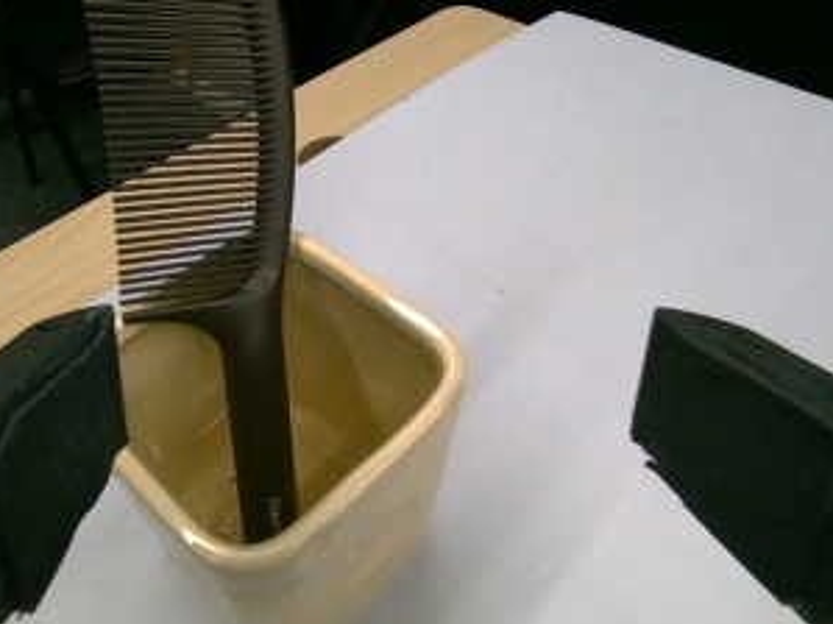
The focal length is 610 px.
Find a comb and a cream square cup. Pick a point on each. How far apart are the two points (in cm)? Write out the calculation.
Comb: pixel (190, 57), depth ≈ 13.5 cm
Cream square cup: pixel (374, 360), depth ≈ 18.3 cm
Difference in the image plane ≈ 8.3 cm
Depth difference = 18.3 − 13.5 = 4.8 cm
Distance = √(difference in the image plane² + depth difference²) = √(8.3² + 4.8²) = 9.6 cm
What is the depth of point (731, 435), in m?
0.079
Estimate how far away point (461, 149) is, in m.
0.378
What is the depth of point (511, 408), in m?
0.264
